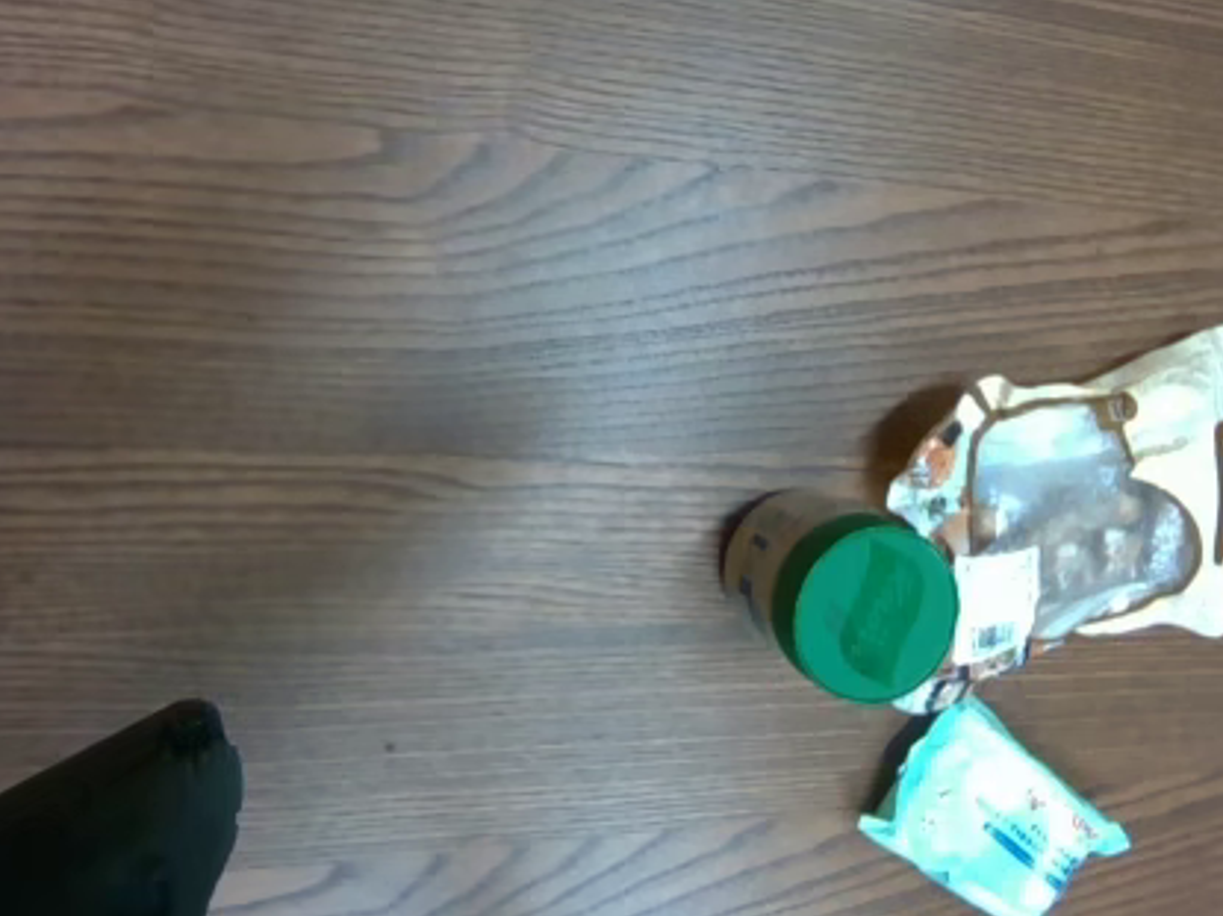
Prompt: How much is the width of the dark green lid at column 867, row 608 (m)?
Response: Approx. 0.066 m

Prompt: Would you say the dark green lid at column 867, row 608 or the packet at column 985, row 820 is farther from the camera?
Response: The packet

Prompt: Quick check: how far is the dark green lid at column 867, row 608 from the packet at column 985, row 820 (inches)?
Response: Approx. 6.5 in

